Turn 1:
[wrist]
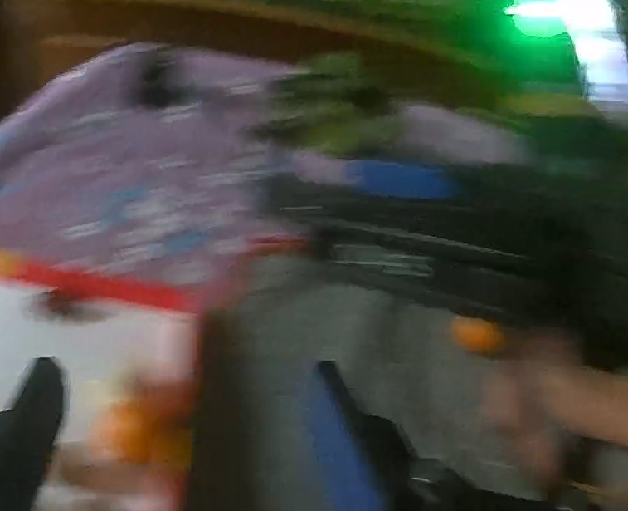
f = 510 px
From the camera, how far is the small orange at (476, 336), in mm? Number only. 371
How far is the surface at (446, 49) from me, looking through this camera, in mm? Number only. 1384
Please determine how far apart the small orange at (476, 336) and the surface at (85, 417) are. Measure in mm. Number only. 276
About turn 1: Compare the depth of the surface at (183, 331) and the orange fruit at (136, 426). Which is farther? surface at (183, 331)
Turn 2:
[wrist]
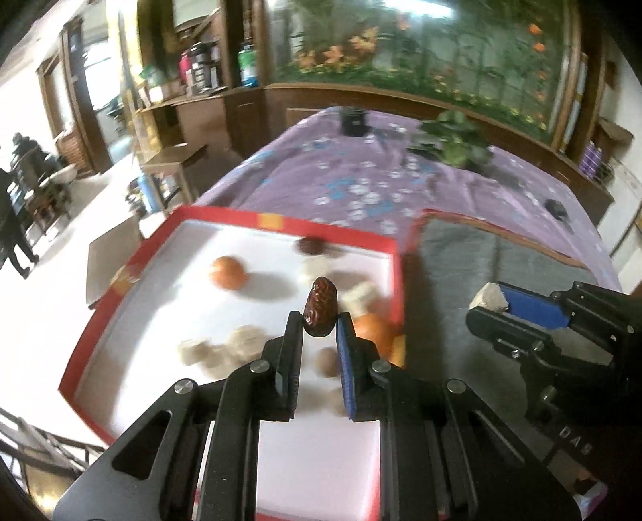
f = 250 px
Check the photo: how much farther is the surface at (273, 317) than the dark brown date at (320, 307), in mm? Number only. 79
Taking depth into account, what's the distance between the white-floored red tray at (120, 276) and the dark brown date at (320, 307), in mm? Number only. 200
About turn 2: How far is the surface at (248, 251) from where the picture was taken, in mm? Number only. 249
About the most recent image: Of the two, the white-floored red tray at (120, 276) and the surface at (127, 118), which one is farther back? surface at (127, 118)
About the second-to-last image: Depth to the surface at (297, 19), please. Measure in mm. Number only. 1291
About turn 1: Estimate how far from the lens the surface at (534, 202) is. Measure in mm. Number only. 120
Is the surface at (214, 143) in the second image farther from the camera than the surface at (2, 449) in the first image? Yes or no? Yes.
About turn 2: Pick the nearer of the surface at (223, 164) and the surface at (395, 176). surface at (395, 176)
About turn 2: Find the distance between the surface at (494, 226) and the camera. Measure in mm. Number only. 287
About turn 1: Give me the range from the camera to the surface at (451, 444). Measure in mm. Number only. 305
